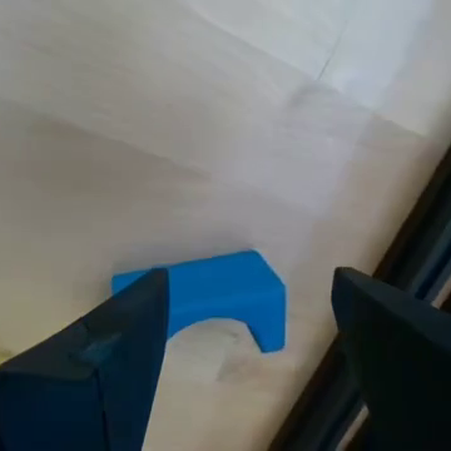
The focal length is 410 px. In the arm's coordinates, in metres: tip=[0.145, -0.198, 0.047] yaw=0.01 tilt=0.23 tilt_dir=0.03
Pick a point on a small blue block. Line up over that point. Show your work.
Small blue block: at (227, 286)
Where the gripper would land: (204, 219)
Gap right in the picture: about 0.005 m
Gap up in the picture: about -0.021 m
Picture right, in the arm's axes = (cos(yaw), sin(yaw)) = (cos(0.01), sin(0.01)) = (1.000, 0.010)
Picture up, in the arm's axes = (-sin(yaw), cos(yaw)) = (-0.010, 1.000)
Move = gap right * picture right + gap up * picture up = 0.005 * (1.000, 0.010) + (-0.021) * (-0.010, 1.000) = (0.005, -0.021) m
New position = tip + move = (0.145, -0.198) + (0.005, -0.021) = (0.150, -0.219) m
Distance to move = sqrt(0.005^2 + (-0.021)^2) = 0.022 m
Lined up before the move (within 0.02 m)? 0.022 >= 0.02, so no
